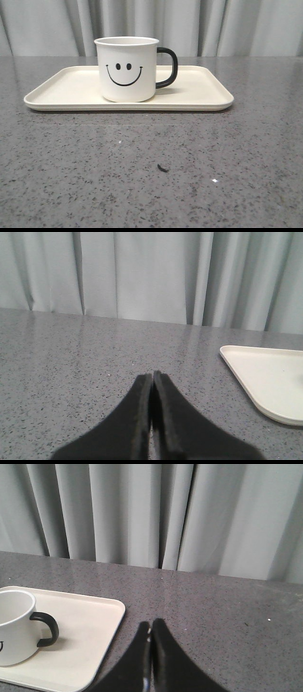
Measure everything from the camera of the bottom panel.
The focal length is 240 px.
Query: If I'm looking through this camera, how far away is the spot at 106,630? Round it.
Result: 45 centimetres
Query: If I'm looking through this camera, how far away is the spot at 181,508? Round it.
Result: 57 centimetres
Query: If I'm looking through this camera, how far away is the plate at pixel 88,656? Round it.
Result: 40 centimetres
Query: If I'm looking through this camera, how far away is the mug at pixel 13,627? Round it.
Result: 34 centimetres
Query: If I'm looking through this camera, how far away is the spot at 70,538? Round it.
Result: 69 centimetres
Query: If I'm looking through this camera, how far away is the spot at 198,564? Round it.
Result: 66 centimetres
